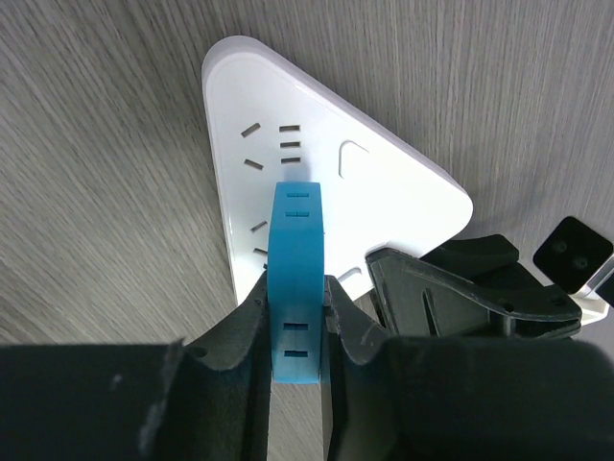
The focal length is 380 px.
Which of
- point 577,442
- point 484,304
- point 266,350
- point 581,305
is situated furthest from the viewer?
point 581,305

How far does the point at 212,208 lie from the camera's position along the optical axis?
188mm

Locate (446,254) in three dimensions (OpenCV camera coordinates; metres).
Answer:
(0.085, 0.014, 0.231)

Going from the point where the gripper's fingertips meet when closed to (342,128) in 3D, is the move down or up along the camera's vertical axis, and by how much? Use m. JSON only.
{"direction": "up", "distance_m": 0.056}

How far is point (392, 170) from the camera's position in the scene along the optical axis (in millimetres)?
153

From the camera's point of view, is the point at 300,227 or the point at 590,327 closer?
the point at 300,227

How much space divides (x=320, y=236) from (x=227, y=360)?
5.9 centimetres

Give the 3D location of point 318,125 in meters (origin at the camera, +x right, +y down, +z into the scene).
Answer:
(0.004, -0.038, 0.135)

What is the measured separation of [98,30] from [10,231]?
9.0cm

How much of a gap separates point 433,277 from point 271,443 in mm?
244

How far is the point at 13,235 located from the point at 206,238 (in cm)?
8.1

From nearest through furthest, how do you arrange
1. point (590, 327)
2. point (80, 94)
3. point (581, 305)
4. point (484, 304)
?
1. point (80, 94)
2. point (484, 304)
3. point (581, 305)
4. point (590, 327)

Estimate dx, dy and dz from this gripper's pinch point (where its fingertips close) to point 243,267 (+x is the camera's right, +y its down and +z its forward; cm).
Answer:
(-2.6, -0.2, 2.5)

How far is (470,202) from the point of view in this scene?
0.171m

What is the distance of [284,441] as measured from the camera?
1.130 ft

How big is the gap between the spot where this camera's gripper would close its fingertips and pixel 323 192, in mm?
36

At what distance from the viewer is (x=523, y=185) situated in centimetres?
28.1

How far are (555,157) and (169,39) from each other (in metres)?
0.276

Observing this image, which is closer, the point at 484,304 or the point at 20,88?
the point at 20,88

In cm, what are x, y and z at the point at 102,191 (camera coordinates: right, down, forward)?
(-8.9, -1.8, 16.1)

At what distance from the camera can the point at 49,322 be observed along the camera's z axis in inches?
7.26

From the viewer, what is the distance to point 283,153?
139 millimetres

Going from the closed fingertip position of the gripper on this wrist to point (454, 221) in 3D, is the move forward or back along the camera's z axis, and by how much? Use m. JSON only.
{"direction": "forward", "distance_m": 0.027}

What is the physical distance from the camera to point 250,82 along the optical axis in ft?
0.399

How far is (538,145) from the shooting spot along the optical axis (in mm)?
263

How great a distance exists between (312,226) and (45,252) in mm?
126

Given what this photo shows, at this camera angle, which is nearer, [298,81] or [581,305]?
[298,81]
